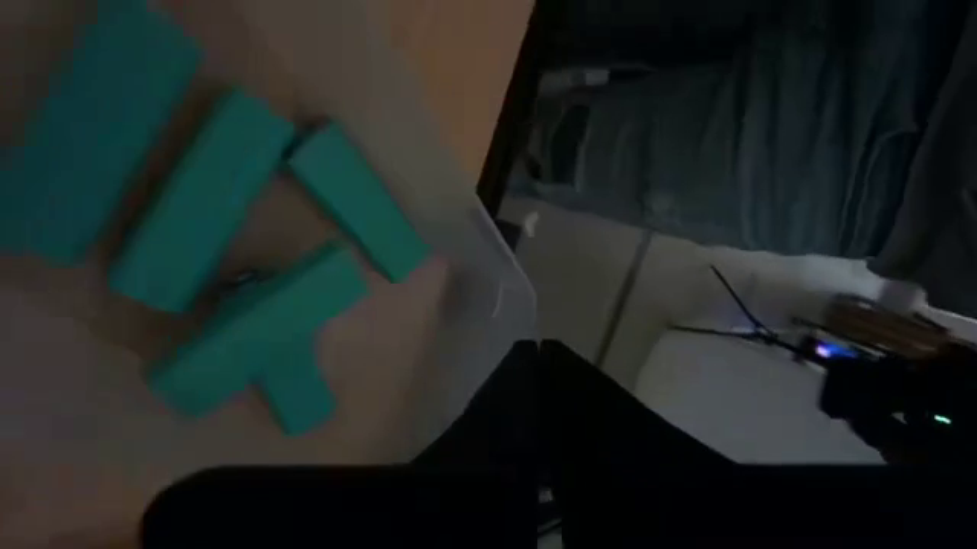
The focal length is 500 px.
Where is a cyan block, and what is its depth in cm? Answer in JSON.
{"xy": [177, 243], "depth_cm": 15.7}
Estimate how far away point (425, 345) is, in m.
0.267
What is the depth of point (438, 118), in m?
0.230
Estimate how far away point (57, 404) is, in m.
0.159
